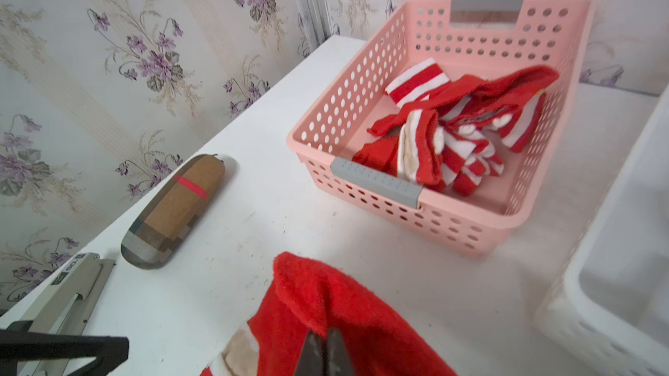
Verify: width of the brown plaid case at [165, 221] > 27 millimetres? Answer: yep
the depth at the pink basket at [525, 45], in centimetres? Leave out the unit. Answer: 32.7
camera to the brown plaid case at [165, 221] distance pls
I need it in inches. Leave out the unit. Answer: 12.7
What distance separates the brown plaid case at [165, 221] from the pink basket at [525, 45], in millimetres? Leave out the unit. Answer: 489
